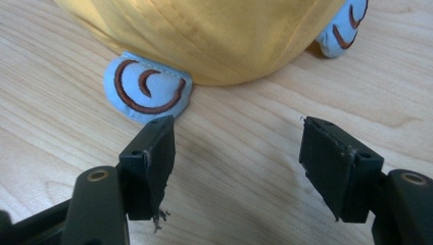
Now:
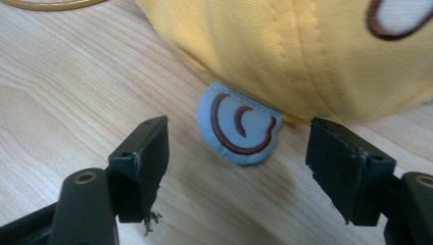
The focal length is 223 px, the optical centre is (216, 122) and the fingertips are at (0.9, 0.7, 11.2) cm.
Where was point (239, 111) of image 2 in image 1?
[144, 74]
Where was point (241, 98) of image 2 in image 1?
[151, 64]
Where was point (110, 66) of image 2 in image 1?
[29, 50]
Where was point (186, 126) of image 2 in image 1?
[101, 96]
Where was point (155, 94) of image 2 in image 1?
[74, 72]
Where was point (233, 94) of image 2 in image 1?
[143, 61]
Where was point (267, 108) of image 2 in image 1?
[176, 72]
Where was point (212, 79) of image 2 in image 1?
[121, 48]
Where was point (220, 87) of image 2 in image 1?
[130, 56]
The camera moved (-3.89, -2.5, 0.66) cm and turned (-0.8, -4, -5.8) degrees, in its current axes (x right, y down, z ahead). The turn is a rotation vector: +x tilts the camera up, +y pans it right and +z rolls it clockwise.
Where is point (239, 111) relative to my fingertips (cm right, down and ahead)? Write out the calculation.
Same point in image 1: (144, 74)
Lens distortion: small
With the camera's turn undone = (144, 74) rotated by (0.8, 4, 5.8) degrees = (166, 66)
Shift in x = 166 - 239 = -73 px
Pixels from centre = 166 - 216 = -50 px
Depth = (focal length * move right - pixels from centre * move ahead) / shift = (223 * (-3.89) - (-50) * 0.66) / (-73) = (-867.47 - (-33)) / (-73) = -834.47 / (-73) = 11.4 cm
Right of the camera = (x - centre x) * depth / focal length = (239 - 216) * 11.4 / 223 = 1.2 cm
Down from the camera = (y - centre y) * depth / focal length = (111 - 122) * 11.4 / 223 = -0.6 cm
Offset = (right, down, depth) - fingertips = (1.2, -0.6, 11.4) - (0.9, 0.7, 11.2) = (0.3, -1.3, 0.2) cm
Between the fingers? maybe
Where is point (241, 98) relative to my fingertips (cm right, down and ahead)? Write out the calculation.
Same point in image 1: (151, 64)
Lens distortion: small
With the camera's turn undone = (151, 64) rotated by (0.8, 4, 5.8) degrees = (174, 56)
Shift in x = 174 - 241 = -67 px
Pixels from centre = 174 - 216 = -42 px
Depth = (focal length * move right - pixels from centre * move ahead) / shift = (223 * (-3.89) - (-42) * 0.66) / (-67) = (-867.47 - (-27.72)) / (-67) = -839.75 / (-67) = 12.5 cm
Right of the camera = (x - centre x) * depth / focal length = (241 - 216) * 12.5 / 223 = 1.4 cm
Down from the camera = (y - centre y) * depth / focal length = (98 - 122) * 12.5 / 223 = -1.3 cm
Offset = (right, down, depth) - fingertips = (1.4, -1.3, 12.5) - (0.9, 0.7, 11.2) = (0.5, -2.0, 1.3) cm
Between the fingers? no
